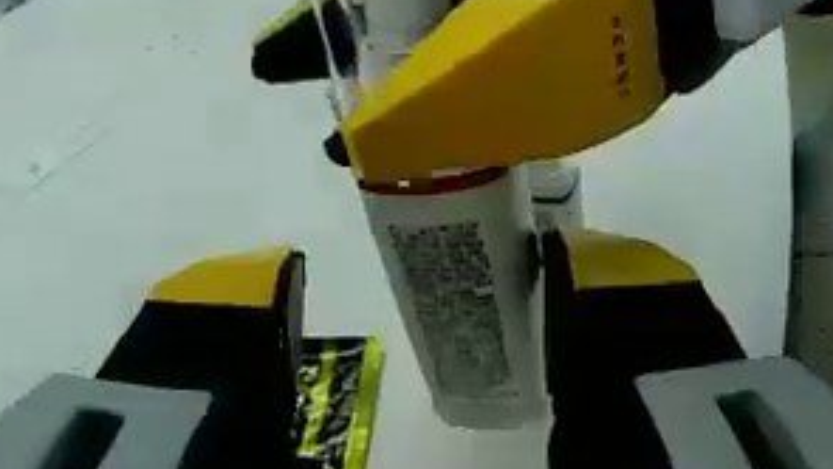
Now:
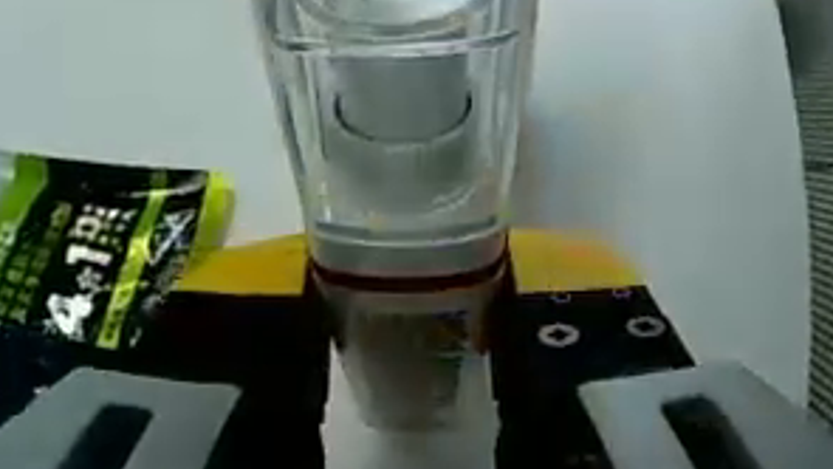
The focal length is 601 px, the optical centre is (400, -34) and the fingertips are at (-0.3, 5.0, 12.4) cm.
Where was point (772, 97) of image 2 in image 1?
[773, 222]
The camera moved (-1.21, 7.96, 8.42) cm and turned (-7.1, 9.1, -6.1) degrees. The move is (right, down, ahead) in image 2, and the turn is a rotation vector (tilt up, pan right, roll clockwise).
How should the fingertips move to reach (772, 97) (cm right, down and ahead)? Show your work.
Same point in image 1: (773, 222)
Lens distortion: too large to triangulate
Depth by eye ≈ 21.3 cm
Right of the camera ≈ 15.6 cm
Down from the camera ≈ 5.5 cm
Offset = (right, down, depth) - fingertips = (15.6, 5.5, 21.3) - (-0.3, 5.0, 12.4) = (15.9, 0.5, 8.9) cm
Would the fingertips close on that exact spot? no
